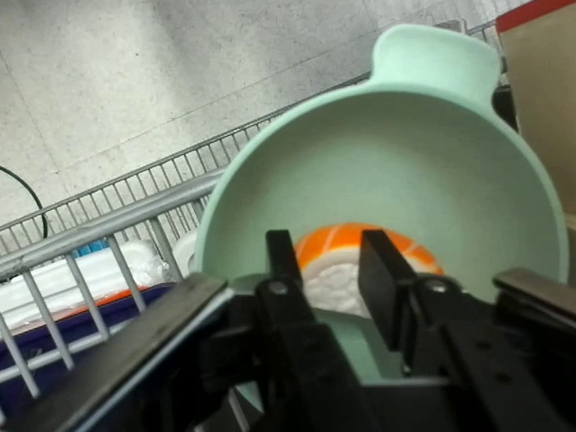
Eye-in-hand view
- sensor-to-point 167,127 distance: 89cm.
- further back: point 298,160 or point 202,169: Point 202,169.
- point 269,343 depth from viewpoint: 11cm.
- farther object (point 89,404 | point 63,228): Point 63,228.
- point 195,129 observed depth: 90cm.
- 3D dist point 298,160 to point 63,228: 82cm.
